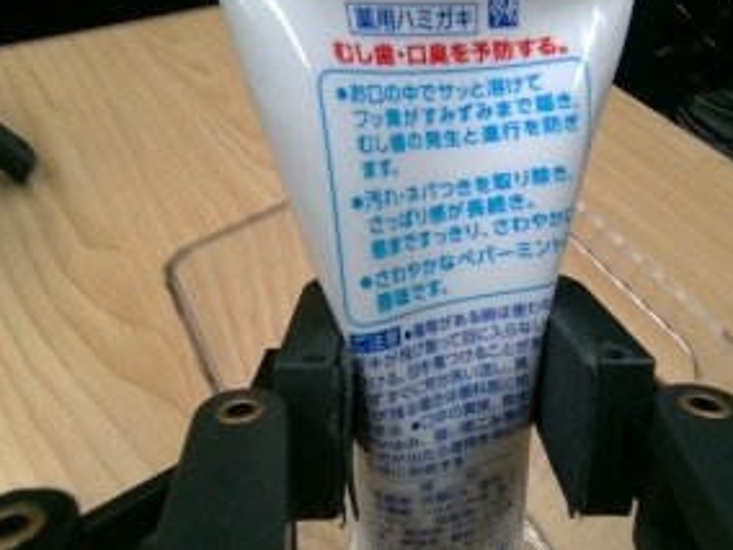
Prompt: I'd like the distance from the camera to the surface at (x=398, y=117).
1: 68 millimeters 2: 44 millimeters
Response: 1

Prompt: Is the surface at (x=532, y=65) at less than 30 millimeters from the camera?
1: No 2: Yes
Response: 1

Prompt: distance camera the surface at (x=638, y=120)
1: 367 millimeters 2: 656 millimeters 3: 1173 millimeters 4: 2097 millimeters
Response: 1

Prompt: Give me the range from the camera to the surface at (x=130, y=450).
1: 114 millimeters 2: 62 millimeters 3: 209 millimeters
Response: 3

